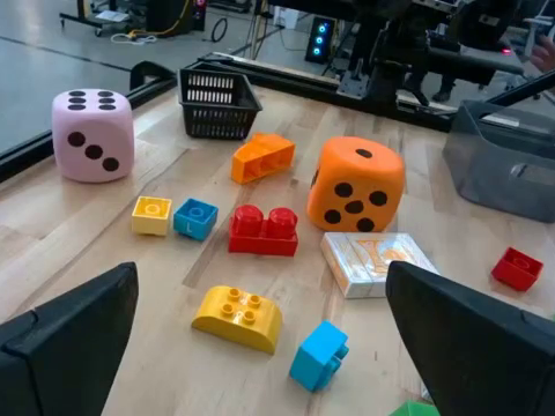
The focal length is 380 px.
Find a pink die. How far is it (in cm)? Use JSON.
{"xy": [91, 111], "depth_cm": 37.1}
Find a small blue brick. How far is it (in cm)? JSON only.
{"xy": [323, 350], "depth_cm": 23.9}
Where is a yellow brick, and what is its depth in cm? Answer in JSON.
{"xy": [150, 215], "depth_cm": 34.4}
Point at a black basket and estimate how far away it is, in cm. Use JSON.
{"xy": [207, 114], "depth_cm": 50.4}
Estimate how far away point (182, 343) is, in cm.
26.6
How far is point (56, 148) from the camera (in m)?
0.37
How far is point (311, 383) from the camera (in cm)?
24.4
